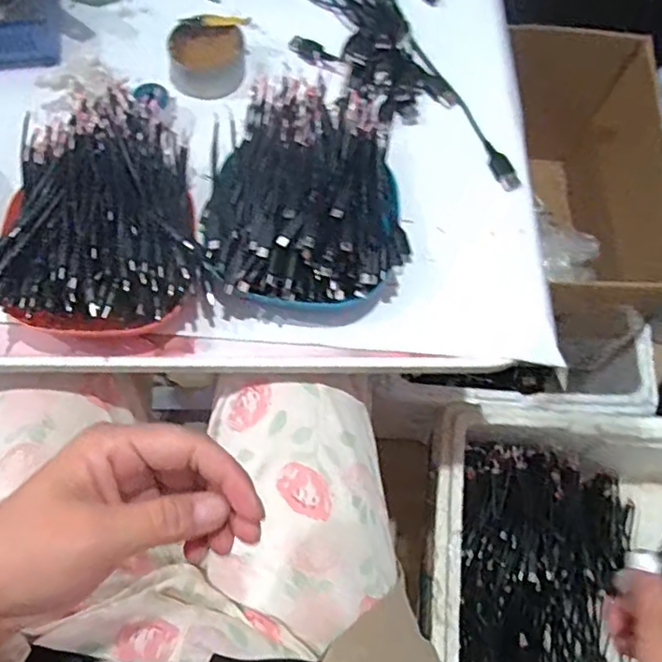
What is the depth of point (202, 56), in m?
0.495
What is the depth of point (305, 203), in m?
0.406
